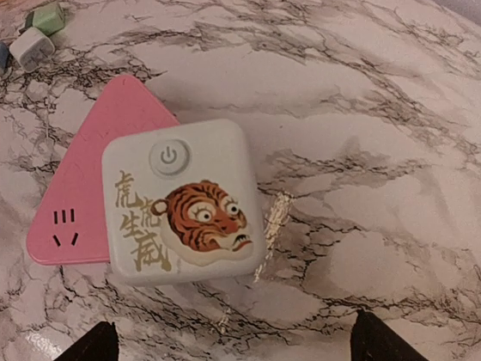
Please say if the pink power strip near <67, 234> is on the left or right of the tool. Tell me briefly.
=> Hmm, left.
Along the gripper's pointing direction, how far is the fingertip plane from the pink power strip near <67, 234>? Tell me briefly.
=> About 7.0 centimeters along the axis.
